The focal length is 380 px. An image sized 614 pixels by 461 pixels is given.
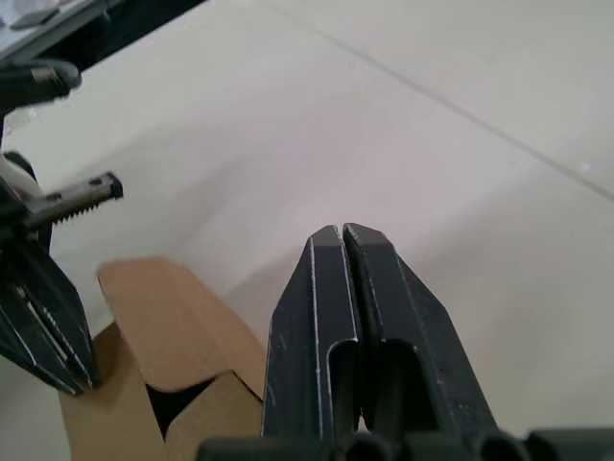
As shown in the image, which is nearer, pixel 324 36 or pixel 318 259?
pixel 318 259

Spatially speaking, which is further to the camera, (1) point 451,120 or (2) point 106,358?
(1) point 451,120

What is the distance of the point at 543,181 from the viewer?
0.213 m

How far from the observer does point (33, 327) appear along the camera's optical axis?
0.437 ft

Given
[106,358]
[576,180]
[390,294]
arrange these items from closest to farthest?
[390,294] < [106,358] < [576,180]

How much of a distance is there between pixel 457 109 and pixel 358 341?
25.4cm

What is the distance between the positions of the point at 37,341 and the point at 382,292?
0.127m

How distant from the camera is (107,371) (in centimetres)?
13.3

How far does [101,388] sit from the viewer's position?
0.130m

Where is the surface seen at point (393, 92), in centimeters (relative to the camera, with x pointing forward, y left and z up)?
(30.5, -6.8, 11.0)

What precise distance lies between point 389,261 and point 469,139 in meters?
0.208

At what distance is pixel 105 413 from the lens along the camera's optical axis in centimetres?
12.5

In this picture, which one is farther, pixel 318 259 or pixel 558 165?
pixel 558 165

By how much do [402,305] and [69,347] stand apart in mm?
122

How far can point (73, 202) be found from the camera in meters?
0.176

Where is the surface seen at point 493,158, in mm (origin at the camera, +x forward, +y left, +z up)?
(233, -113, 44)

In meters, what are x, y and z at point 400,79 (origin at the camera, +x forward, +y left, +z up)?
(0.313, -0.075, 0.124)

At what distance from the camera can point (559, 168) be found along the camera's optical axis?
0.703 feet

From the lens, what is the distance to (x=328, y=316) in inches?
2.45

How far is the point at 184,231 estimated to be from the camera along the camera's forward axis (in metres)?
0.273

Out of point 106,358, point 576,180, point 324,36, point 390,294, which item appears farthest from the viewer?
point 324,36
